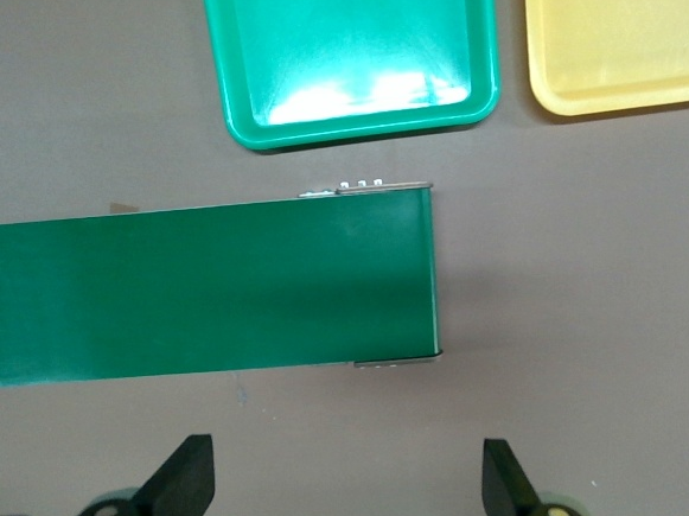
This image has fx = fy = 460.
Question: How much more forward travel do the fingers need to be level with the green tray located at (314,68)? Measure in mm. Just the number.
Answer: 297

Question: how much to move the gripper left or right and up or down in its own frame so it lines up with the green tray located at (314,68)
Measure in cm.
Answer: 5.0 left, 23.0 up

